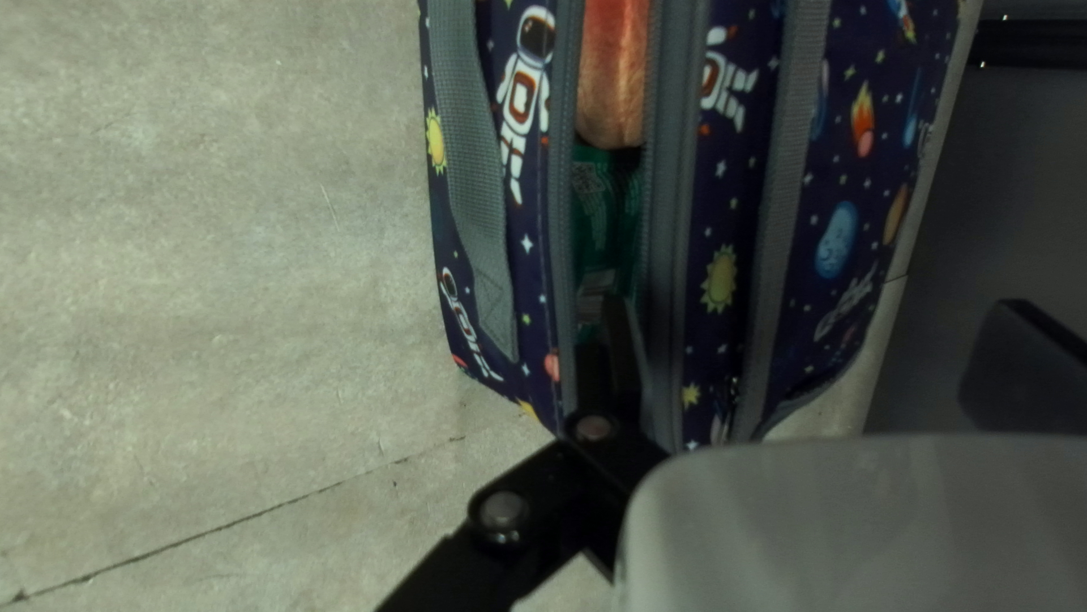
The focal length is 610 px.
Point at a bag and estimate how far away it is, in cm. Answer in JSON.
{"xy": [726, 224], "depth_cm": 16.8}
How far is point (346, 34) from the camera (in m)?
0.19
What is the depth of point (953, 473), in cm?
7.7
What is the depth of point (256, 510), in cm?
22.7
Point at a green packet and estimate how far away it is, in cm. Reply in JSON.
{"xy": [606, 200], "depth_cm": 17.7}
